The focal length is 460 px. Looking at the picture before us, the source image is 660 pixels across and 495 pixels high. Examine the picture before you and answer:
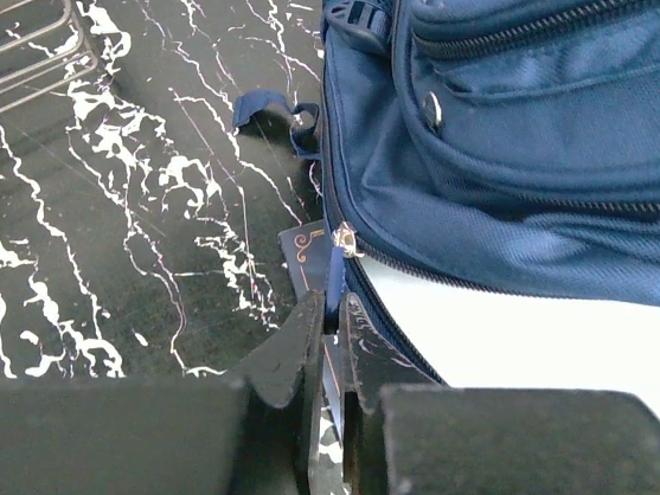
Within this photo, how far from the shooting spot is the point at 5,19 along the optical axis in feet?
1.115

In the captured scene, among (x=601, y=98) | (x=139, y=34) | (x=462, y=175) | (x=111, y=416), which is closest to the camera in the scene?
(x=111, y=416)

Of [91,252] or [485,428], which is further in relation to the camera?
[91,252]

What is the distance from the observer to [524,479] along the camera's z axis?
30 mm

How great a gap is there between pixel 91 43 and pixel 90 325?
0.207 metres

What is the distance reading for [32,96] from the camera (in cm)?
32.7

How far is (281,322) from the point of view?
113 mm

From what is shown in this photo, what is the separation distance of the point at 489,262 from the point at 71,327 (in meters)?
0.256

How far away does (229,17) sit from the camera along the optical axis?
349mm

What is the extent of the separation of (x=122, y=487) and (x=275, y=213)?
11.26 inches

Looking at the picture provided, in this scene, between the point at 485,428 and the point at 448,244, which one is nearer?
the point at 485,428

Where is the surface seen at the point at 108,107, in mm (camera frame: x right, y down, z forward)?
(-158, -100, 327)

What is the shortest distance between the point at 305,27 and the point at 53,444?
1.198ft

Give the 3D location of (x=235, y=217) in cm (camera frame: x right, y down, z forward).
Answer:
(-6.4, -2.0, 31.1)

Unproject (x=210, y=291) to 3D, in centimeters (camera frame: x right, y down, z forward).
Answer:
(-7.7, 2.9, 29.8)

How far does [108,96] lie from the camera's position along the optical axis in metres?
0.330

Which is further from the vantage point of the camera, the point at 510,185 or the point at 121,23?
the point at 121,23

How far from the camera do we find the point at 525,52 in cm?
15.8

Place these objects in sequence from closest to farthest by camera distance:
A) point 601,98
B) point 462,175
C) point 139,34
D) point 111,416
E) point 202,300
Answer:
point 111,416 → point 601,98 → point 462,175 → point 202,300 → point 139,34

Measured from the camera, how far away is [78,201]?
1.017 feet

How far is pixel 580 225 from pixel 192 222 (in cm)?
23.4

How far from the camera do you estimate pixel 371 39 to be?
0.203 metres

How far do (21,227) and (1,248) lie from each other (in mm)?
17
